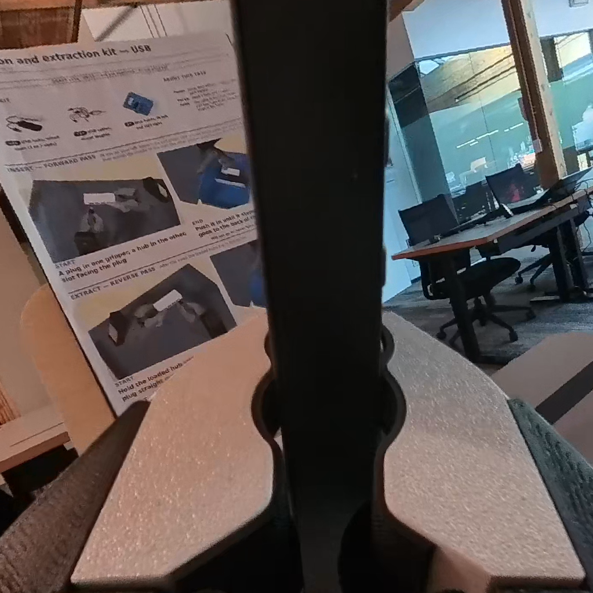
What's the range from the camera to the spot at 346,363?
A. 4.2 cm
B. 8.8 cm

B. 8.8 cm

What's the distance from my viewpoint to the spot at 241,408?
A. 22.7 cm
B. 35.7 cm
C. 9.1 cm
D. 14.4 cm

C. 9.1 cm

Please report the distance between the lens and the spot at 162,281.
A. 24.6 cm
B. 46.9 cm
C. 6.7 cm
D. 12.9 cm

B. 46.9 cm

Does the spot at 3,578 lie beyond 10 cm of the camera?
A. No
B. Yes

A. No

